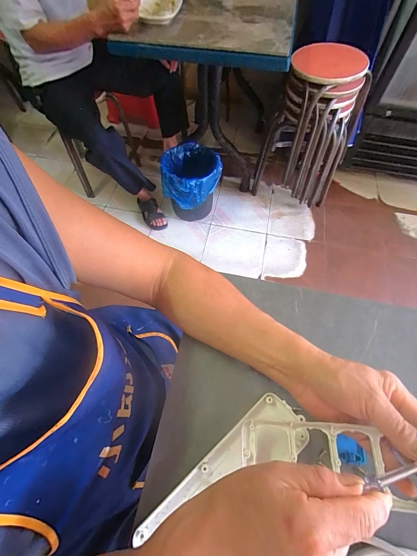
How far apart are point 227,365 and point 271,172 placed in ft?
5.135

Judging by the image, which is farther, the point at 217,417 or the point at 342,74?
the point at 342,74

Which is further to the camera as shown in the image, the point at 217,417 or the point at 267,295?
the point at 267,295

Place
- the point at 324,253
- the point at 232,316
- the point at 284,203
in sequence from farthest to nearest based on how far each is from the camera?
the point at 284,203, the point at 324,253, the point at 232,316

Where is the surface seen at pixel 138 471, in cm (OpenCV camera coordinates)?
(-10.4, 29.0, 39.4)

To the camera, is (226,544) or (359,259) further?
(359,259)

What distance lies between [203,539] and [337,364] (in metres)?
0.183

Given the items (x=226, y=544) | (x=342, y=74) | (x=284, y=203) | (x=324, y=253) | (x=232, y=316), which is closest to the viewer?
(x=226, y=544)

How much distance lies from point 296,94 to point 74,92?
34.09 inches

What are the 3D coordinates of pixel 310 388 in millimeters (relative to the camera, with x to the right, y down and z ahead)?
(106, 114, 273)

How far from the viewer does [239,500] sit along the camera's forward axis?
0.628 ft

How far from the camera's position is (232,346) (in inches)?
12.36

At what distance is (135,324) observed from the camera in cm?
55.9

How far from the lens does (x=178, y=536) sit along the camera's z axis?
0.195m

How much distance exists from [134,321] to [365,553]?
0.468m

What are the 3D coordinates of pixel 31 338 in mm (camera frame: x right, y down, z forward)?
(-160, 55, 239)

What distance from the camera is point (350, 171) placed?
5.057 feet

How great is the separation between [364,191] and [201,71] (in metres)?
1.079

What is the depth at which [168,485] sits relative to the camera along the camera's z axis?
28.2 cm

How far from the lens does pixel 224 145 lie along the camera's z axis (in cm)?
129.4

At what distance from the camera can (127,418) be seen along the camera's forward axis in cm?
37.3

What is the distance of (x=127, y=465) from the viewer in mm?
374

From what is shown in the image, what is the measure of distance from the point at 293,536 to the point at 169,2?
132.5 cm
